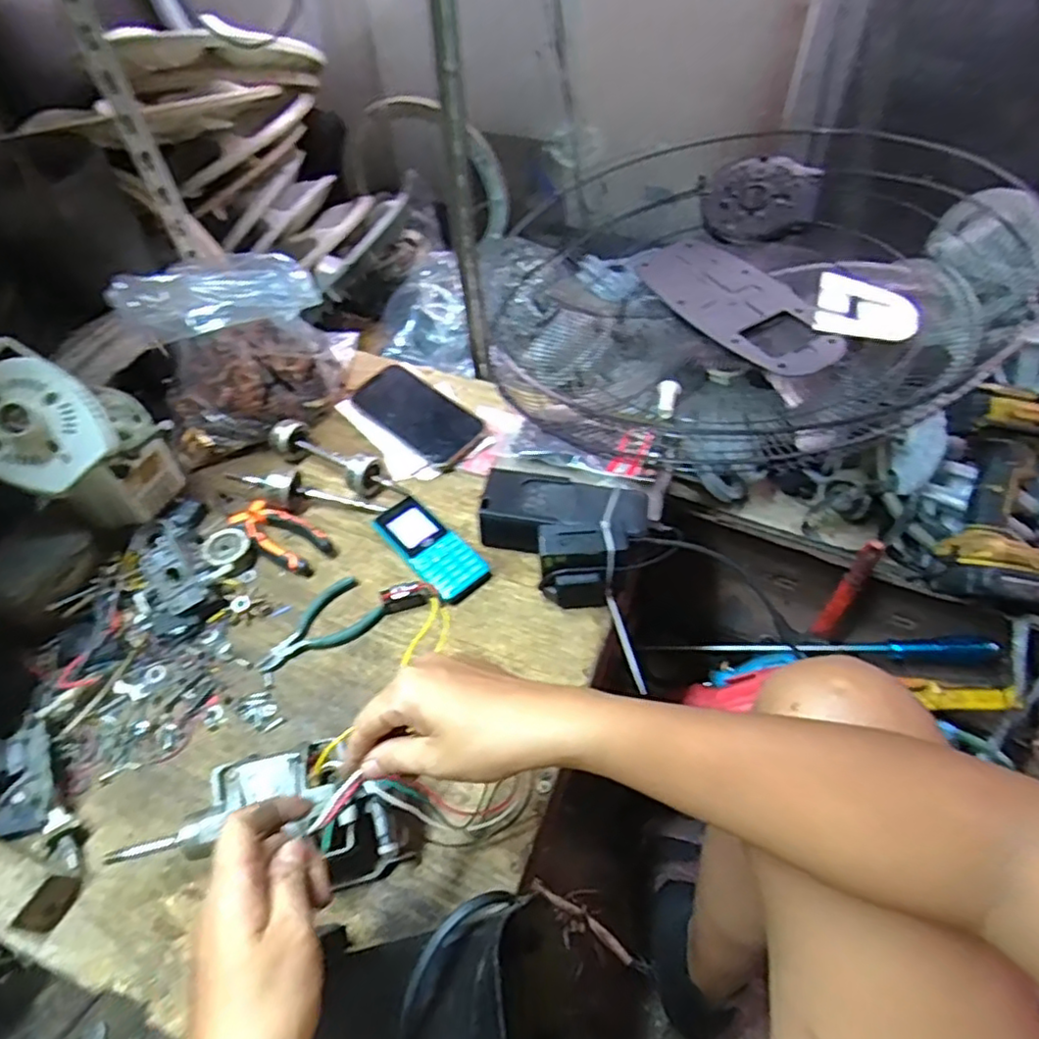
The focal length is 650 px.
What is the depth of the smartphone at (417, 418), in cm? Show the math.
Opposite edges: (370, 378), (470, 452)
True span across the line of sight ≈ 14.1 cm
Span in pixels = sqrt((470 - 370)^2 + (452 - 378)^2) = 124 px
Distance = focal length * true span / span in pixels = 650 * 14.1 / 124 = 73.9 cm
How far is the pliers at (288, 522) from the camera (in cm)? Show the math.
Opposite edges: (248, 503), (334, 558)
True span across the line of sight ≈ 10.3 cm
Span in pixels = sqrt((334 - 248)^2 + (558 - 503)^2) = 102 px
Distance = focal length * true span / span in pixels = 650 * 10.3 / 102 = 65.6 cm
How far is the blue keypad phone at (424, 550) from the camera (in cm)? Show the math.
Opposite edges: (390, 507), (474, 591)
True span across the line of sight ≈ 11.5 cm
Span in pixels = sqrt((474 - 390)^2 + (591 - 507)^2) = 119 px
Distance = focal length * true span / span in pixels = 650 * 11.5 / 119 = 62.8 cm
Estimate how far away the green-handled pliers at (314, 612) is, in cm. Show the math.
Opposite edges: (258, 667), (382, 606)
True span across the line of sight ≈ 12.6 cm
Span in pixels = sqrt((382 - 258)^2 + (667 - 606)^2) = 138 px
Distance = focal length * true span / span in pixels = 650 * 12.6 / 138 = 59.3 cm
